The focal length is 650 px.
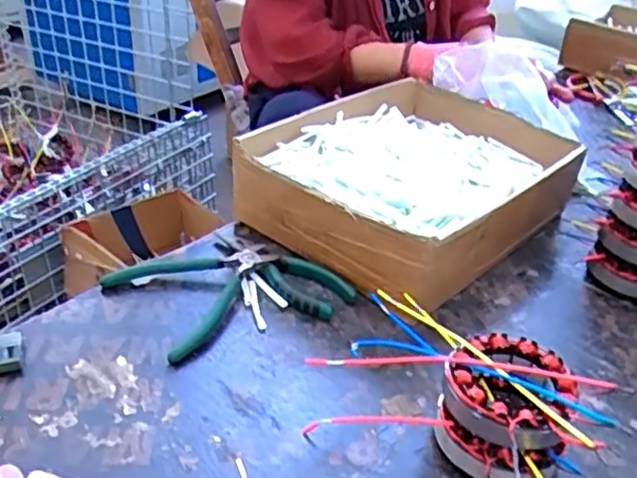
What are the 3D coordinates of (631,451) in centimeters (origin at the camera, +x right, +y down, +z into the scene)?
(22.5, 15.3, 46.9)

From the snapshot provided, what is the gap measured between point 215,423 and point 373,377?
0.13 m

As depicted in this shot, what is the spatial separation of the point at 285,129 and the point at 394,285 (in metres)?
0.22

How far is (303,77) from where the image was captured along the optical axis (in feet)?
3.43

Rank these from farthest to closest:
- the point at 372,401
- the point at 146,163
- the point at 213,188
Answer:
the point at 213,188
the point at 146,163
the point at 372,401

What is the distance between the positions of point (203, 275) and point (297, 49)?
0.54 m

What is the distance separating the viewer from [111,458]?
0.43m

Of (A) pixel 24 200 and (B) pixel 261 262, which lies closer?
(B) pixel 261 262

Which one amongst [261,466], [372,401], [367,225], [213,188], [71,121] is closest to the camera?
[261,466]

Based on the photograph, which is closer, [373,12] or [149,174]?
[373,12]

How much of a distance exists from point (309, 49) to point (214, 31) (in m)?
0.33

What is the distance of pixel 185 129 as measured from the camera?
1.40 meters

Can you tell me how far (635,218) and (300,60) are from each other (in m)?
0.60

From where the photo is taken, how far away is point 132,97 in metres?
1.55

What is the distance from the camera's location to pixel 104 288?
0.57m

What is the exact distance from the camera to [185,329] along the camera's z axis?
53.3 centimetres

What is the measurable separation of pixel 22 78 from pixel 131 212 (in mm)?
814

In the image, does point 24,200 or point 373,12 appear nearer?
point 373,12

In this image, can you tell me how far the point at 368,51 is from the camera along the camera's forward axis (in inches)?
37.76

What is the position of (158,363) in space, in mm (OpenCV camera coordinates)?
(-123, 96, 503)

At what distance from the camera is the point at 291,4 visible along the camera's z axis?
1043 millimetres

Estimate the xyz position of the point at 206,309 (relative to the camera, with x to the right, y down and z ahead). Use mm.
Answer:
(-96, 60, 556)

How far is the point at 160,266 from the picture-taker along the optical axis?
590 millimetres
